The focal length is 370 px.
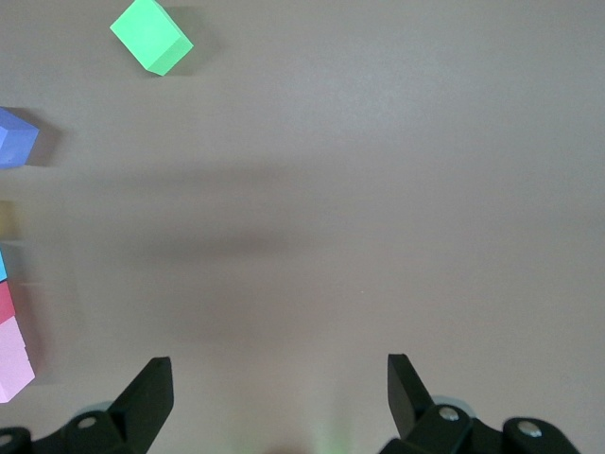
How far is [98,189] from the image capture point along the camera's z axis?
54.4cm

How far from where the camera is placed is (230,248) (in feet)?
1.875

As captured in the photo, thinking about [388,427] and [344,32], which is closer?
[344,32]

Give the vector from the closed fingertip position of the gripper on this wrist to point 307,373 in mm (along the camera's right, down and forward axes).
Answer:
(16, 192, 471)

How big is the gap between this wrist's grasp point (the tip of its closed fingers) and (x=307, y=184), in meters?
0.404

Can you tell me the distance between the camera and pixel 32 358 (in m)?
0.620

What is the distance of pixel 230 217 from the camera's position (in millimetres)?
558

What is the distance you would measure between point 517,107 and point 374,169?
0.727 ft

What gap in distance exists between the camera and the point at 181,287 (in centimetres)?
58.8

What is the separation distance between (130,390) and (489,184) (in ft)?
1.837

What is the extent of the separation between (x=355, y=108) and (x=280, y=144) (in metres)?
0.119

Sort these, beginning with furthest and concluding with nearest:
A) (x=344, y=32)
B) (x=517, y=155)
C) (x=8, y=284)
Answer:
(x=8, y=284) > (x=517, y=155) > (x=344, y=32)

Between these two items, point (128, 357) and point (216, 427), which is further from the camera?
point (216, 427)

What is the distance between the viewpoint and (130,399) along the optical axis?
0.115 metres

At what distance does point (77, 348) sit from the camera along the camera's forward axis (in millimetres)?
616

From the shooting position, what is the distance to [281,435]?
669 millimetres

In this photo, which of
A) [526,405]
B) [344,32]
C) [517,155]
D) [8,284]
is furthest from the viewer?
[526,405]

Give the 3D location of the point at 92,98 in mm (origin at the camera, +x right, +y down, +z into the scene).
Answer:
(-299, -182, 509)

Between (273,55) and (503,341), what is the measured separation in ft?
1.946

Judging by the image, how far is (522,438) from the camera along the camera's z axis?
0.092 metres

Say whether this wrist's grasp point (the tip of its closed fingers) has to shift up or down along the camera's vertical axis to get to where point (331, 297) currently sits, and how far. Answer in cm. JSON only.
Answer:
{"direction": "down", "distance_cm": 5.3}

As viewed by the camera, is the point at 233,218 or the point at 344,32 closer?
the point at 344,32

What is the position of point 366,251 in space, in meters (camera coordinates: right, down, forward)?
(0.097, 0.036, 0.577)

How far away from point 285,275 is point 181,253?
0.543 feet

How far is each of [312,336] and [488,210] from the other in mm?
346

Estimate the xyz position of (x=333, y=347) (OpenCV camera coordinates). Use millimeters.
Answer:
(48, 203, 622)

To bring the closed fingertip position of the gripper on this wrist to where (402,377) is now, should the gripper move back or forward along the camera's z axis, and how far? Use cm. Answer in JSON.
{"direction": "back", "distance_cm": 3.7}
